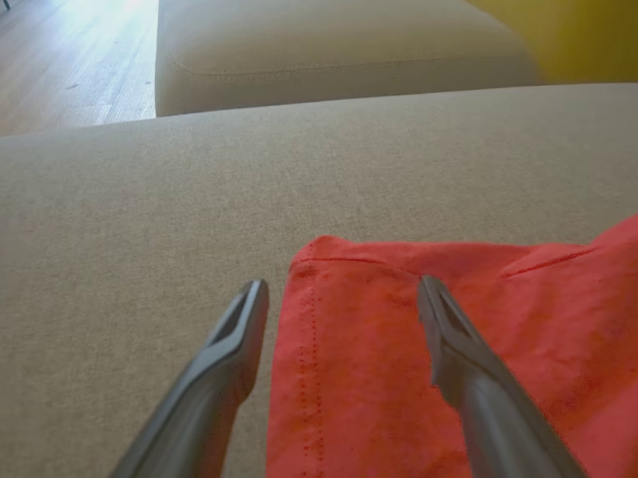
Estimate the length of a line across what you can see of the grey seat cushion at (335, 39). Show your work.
Physical span ~ 56.1 cm
Endpoints: (158, 39), (519, 39)
Span in pixels = 519 - 158 = 361 px
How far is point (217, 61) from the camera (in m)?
0.477
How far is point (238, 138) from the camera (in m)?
0.269
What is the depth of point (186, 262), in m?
0.179
